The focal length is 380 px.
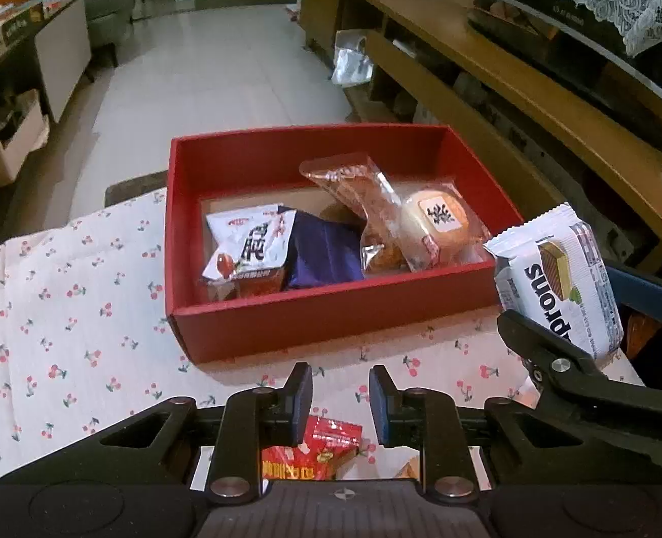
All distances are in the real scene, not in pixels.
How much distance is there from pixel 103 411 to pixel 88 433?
0.068 feet

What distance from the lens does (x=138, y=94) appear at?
110.1 centimetres

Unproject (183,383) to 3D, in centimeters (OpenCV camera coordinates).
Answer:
(-10.6, 8.0, 24.8)

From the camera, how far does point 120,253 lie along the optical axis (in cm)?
31.0

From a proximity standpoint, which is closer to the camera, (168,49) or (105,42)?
(105,42)

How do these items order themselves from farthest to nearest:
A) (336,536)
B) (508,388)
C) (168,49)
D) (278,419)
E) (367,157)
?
1. (168,49)
2. (367,157)
3. (508,388)
4. (278,419)
5. (336,536)

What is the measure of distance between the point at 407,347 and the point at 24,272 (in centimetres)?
35.9

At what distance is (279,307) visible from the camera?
227 mm

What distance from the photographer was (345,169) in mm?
347

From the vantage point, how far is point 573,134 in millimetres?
333

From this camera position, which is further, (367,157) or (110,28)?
(110,28)

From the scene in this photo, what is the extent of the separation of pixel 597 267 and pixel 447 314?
0.168 m

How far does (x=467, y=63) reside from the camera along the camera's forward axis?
1.459ft

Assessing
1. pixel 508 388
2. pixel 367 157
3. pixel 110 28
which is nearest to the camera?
pixel 508 388

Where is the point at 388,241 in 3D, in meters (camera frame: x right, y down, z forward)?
(0.047, -0.023, 0.311)

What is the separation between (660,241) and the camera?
0.959ft

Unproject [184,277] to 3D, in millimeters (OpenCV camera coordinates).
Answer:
(-106, 5, 260)

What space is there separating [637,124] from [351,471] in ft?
2.002

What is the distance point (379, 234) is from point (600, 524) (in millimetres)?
280

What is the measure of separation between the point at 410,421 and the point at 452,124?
54.4 cm

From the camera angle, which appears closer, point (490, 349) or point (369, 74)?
point (490, 349)

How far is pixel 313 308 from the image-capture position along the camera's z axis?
238 millimetres

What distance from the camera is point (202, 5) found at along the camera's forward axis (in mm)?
1983
